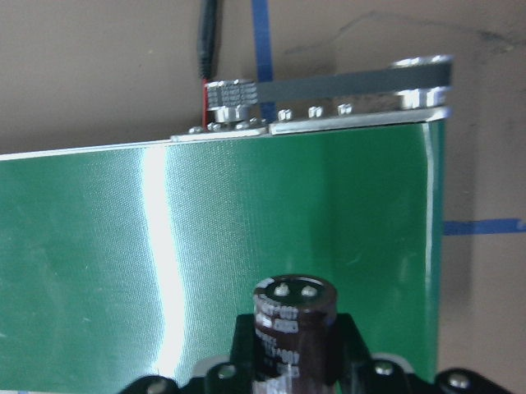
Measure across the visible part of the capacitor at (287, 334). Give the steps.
Physical span ≈ 2.7 cm
Endpoints: (255, 334), (330, 334)
Span in the image = 330 − 255 = 75 px
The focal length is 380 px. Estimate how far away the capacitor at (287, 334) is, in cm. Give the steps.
Distance = focal length × physical span / span in the image = 380 × 2.7 / 75 = 13.7 cm
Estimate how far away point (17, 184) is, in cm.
21.4
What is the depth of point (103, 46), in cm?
25.2
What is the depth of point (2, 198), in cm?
21.8
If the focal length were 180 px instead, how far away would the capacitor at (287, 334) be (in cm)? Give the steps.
Distance = focal length × physical span / span in the image = 180 × 2.7 / 75 = 6.5 cm
